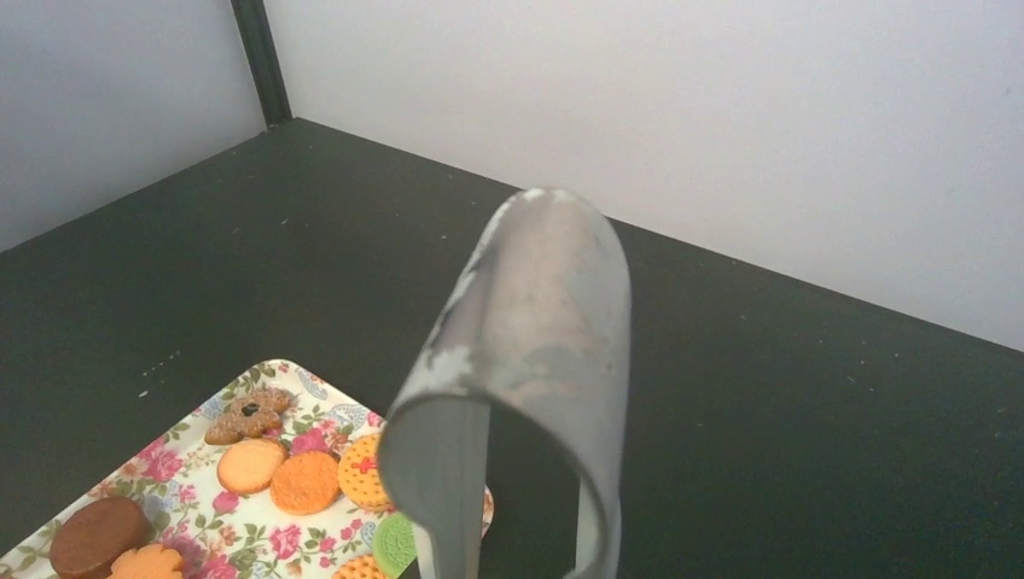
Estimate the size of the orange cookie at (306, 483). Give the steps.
True size ≈ 4.0 cm
Edges: (271, 483), (336, 483)
Size in pixels = 336 − 271 = 65 px
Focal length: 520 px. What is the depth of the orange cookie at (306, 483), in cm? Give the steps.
Depth = focal length × true size ÷ size in pixels = 520 × 4.0 ÷ 65 = 32.0 cm
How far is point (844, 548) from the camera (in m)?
0.31
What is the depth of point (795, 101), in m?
0.45
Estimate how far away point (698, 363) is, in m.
0.42
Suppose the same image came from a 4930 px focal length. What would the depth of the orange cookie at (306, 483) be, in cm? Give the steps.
Depth = focal length × true size ÷ size in pixels = 4930 × 4.0 ÷ 65 = 303.4 cm
